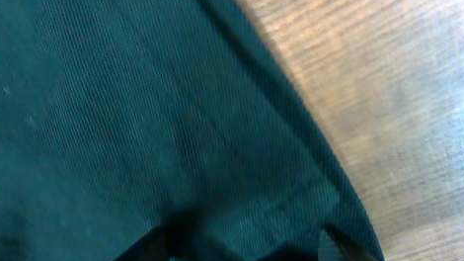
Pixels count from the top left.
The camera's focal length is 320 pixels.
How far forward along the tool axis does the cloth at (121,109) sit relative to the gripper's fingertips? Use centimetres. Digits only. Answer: 1.0
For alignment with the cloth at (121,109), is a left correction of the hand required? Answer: yes
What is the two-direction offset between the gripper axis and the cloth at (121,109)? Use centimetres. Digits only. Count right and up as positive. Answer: [-3.6, 3.8]
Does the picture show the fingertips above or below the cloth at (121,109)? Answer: below
